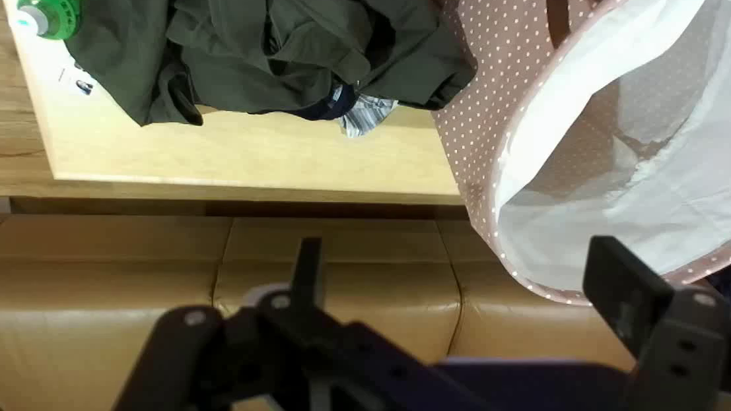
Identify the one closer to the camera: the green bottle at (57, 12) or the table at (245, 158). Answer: the green bottle
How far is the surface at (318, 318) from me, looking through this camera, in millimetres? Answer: approximately 109 millimetres
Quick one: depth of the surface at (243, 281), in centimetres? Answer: approximately 112.6 centimetres
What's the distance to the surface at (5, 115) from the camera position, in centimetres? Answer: approximately 126.9 centimetres
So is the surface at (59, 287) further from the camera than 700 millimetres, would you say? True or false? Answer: true
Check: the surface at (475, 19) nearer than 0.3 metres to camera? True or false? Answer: false
